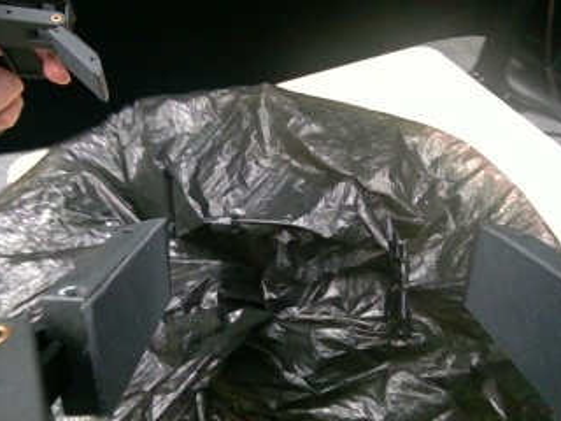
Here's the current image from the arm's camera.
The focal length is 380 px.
depth to pixel column 560, row 93 (cm) = 141
pixel column 155, row 85 ↔ pixel column 470, row 30 distance (cm) = 119
front-most of pixel column 155, row 85, pixel column 512, row 67 = pixel column 155, row 85
pixel column 470, row 30 depth (from camera) (cm) = 145
